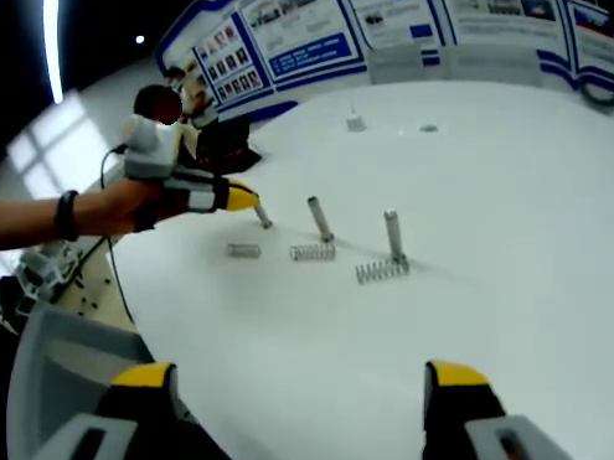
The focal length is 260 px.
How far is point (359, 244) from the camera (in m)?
0.283
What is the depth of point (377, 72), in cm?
161.8
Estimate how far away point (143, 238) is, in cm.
55.7
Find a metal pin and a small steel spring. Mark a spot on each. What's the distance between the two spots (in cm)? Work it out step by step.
Metal pin: pixel (326, 234), depth ~ 30.2 cm
Small steel spring: pixel (304, 252), depth ~ 29.9 cm
Difference across the image ~ 3.3 cm
Depth difference = 30.2 - 29.9 = 0.3 cm
Total distance = sqrt(difference across the image**2 + depth difference**2) = sqrt(3.3**2 + 0.3**2) = 3.3 cm
